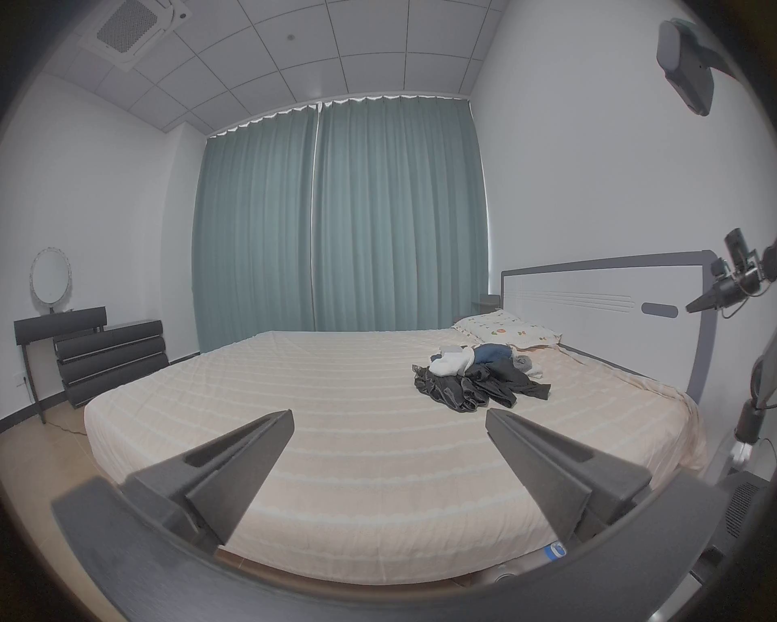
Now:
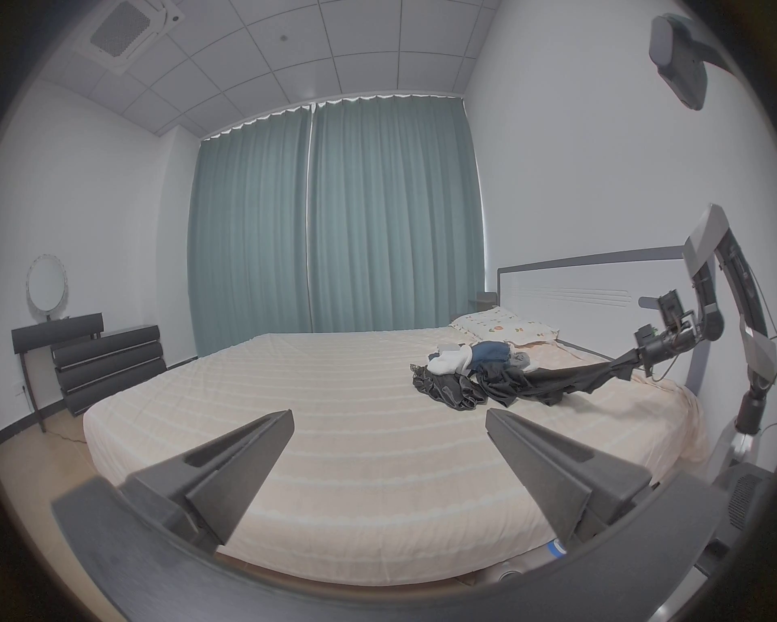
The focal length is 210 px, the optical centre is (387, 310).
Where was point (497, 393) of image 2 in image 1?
[498, 395]
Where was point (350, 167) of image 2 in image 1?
[356, 167]
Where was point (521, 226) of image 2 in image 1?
[526, 229]
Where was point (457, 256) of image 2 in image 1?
[461, 258]
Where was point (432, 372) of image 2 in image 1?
[434, 373]
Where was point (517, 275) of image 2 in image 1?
[521, 279]
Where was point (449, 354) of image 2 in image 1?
[451, 356]
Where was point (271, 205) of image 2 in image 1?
[276, 203]
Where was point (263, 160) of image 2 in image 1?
[269, 158]
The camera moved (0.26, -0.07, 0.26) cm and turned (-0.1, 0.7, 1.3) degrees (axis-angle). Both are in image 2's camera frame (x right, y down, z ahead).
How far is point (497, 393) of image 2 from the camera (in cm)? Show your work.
In image 1: (498, 395)
Lens distortion: too large to triangulate
Estimated depth ≈ 54.9 cm
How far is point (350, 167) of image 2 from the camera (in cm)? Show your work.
In image 1: (356, 167)
Lens distortion: too large to triangulate
Estimated depth ≈ 179.1 cm
